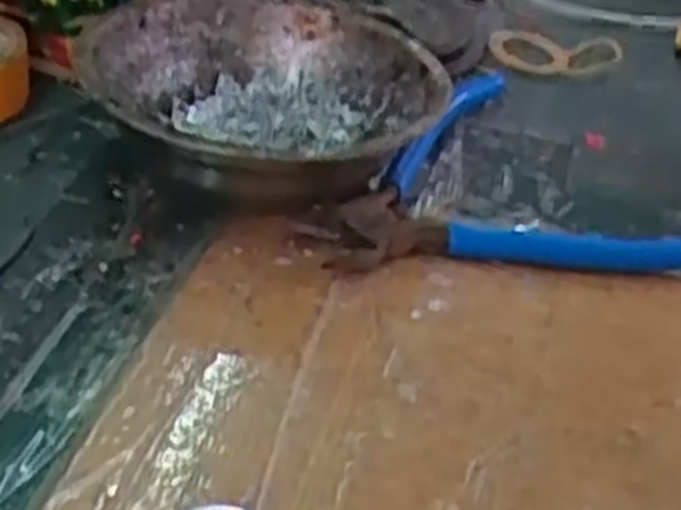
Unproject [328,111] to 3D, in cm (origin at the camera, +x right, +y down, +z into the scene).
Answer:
(-0.5, -5.5, 42.7)

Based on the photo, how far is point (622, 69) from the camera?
0.495m

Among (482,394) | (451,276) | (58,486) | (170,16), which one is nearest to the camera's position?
(58,486)

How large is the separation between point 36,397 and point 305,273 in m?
0.094

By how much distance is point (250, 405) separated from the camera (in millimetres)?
308

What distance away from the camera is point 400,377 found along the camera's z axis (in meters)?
0.324

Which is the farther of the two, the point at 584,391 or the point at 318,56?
the point at 318,56

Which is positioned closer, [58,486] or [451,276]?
[58,486]

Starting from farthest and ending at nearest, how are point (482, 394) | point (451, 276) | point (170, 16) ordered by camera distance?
point (170, 16) > point (451, 276) > point (482, 394)

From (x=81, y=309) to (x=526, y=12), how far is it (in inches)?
11.08

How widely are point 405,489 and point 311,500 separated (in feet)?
0.081

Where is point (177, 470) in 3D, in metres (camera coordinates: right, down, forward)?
(-0.041, 0.055, 0.285)

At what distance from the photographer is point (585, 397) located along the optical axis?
325mm

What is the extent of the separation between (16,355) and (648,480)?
0.578 feet

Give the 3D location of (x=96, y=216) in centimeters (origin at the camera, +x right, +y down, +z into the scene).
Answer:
(-8.2, -1.3, 37.2)

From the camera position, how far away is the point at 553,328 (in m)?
0.348

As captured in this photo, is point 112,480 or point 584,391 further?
point 584,391

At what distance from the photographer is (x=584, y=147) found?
0.449 m

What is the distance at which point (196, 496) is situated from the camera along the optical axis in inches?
11.02

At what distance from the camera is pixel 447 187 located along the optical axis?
0.410m

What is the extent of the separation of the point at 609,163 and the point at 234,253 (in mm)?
161

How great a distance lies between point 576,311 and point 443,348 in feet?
0.163

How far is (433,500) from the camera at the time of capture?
0.289m
